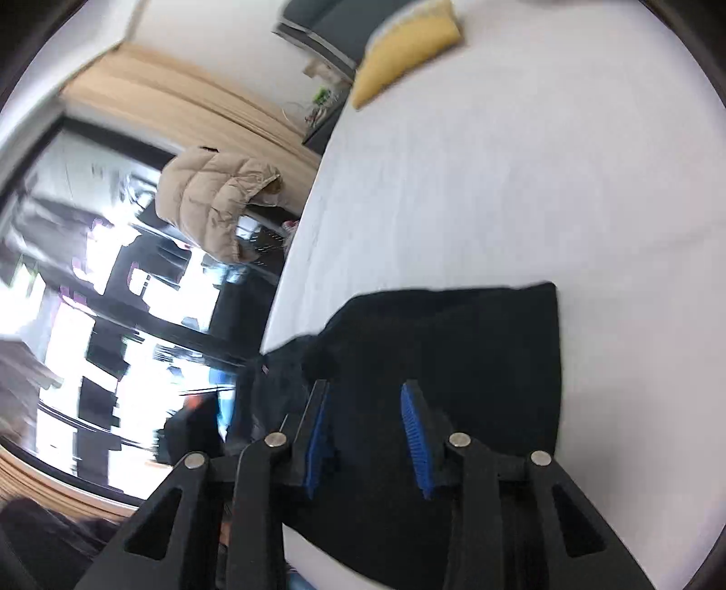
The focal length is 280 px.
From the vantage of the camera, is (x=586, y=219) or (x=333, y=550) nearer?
(x=586, y=219)

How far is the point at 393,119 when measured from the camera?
0.517 metres

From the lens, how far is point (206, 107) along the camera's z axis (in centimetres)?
117.8

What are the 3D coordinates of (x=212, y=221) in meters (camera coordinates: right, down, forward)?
(-0.683, -0.406, 1.093)

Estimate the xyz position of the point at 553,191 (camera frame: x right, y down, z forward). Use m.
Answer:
(0.169, -0.106, 0.190)

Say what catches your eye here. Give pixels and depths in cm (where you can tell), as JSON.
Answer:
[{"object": "yellow pillow", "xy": [403, 41]}, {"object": "beige jacket", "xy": [218, 204], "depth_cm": 107.2}, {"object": "pants", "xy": [477, 344], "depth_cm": 19.7}]

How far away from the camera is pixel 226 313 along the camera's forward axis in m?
1.486

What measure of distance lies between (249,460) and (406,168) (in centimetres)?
42.8

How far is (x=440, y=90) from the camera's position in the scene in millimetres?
419

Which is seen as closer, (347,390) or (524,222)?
(524,222)

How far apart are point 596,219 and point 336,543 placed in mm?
369

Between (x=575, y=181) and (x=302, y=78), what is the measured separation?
204.7 cm

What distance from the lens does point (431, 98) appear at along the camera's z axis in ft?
1.410

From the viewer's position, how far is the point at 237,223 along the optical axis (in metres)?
1.181

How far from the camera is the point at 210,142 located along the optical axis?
1.194 meters

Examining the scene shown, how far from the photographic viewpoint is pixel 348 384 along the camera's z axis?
28.0 centimetres

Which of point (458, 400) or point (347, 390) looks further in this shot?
point (347, 390)

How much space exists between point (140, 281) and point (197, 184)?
69.59 inches
